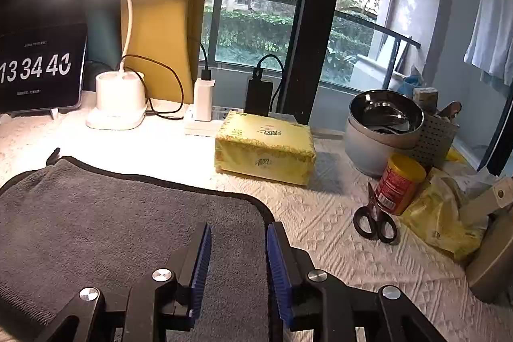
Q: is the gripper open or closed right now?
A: it's open, with a gap between the two fingers.
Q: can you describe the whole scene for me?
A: a two-fingered gripper is reaching over a table by a window, with a dark grey mat on a pale textured cloth. a yellow tissue pack, black and white plugs and a screen showing the time sit toward the back. on the right there are stacked bowls, scissors, a red container and some other clutter.
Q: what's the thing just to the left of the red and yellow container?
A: a pair of scissors
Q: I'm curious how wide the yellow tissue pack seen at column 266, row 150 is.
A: 11.9 centimeters
